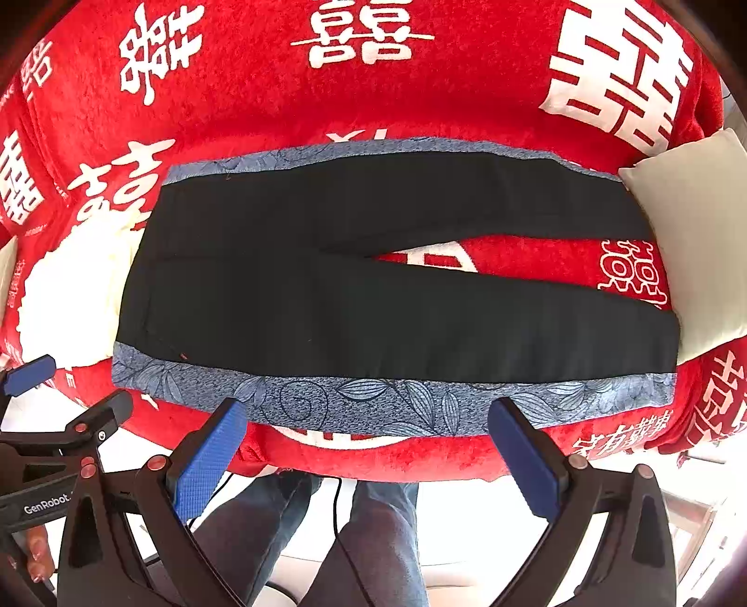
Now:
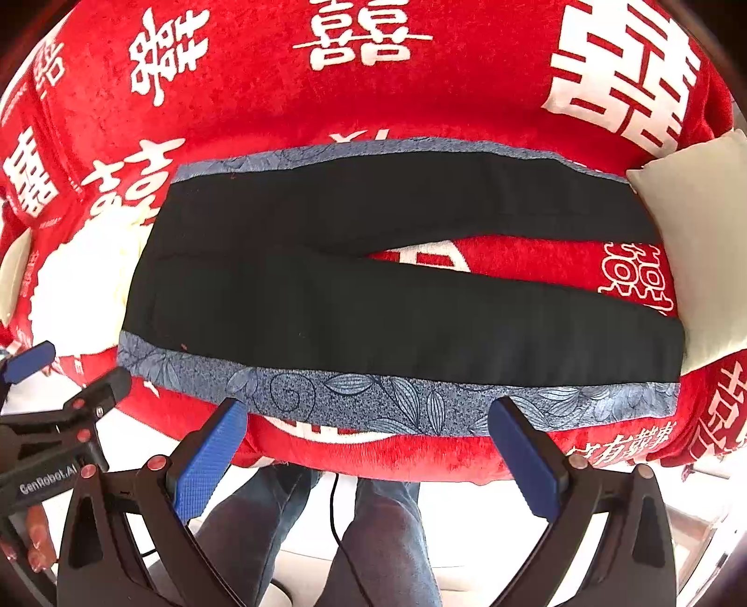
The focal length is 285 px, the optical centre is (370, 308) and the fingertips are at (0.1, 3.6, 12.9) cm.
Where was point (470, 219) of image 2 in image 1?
[473, 219]
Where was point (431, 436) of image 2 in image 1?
[446, 436]
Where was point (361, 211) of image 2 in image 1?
[365, 211]
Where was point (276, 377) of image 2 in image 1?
[286, 385]
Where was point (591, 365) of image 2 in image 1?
[594, 360]
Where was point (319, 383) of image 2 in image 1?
[331, 390]
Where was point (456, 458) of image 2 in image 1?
[469, 456]
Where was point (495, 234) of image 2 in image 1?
[499, 234]
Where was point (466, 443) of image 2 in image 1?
[479, 441]
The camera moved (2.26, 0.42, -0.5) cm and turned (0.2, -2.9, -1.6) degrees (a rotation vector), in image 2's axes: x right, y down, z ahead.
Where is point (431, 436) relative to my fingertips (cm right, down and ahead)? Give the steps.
Same point in image 1: (446, 436)
Lens distortion: large, but it has little effect on this depth
With the camera's turn undone = (446, 436) rotated by (-0.2, 2.9, 1.6) degrees = (458, 441)
Parallax in x = 458 - 431 = 27 px
Pixels from centre = 458 - 370 = 88 px
Depth = (focal length * move right - pixels from centre * move ahead) / parallax = (285 * 2.26 - 88 * (-0.5)) / 27 = (644.1 - (-44)) / 27 = 688.1 / 27 = 25.5 cm
Right of the camera ~ 5.9 cm
Down from the camera ~ 12.5 cm
Offset = (right, down, depth) - fingertips = (5.9, 12.5, 25.5) - (0.1, 3.6, 12.9) = (5.8, 8.9, 12.6) cm
Would closing now pinch that exact spot? no
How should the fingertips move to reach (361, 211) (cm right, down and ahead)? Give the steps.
Same point in image 1: (365, 211)
Lens distortion: small
With the camera's turn undone = (365, 211) rotated by (-0.2, 2.9, 1.6) degrees = (382, 212)
Parallax in x = 382 - 361 = 21 px
Pixels from centre = 382 - 370 = 12 px
Depth = (focal length * move right - pixels from centre * move ahead) / parallax = (285 * 2.26 - 12 * (-0.5)) / 21 = (644.1 - (-6)) / 21 = 650.1 / 21 = 31.0 cm
Right of the camera ~ -1.1 cm
Down from the camera ~ -11.0 cm
Offset = (right, down, depth) - fingertips = (-1.1, -11.0, 31.0) - (0.1, 3.6, 12.9) = (-1.2, -14.6, 18.1) cm
Would closing now pinch that exact spot? no
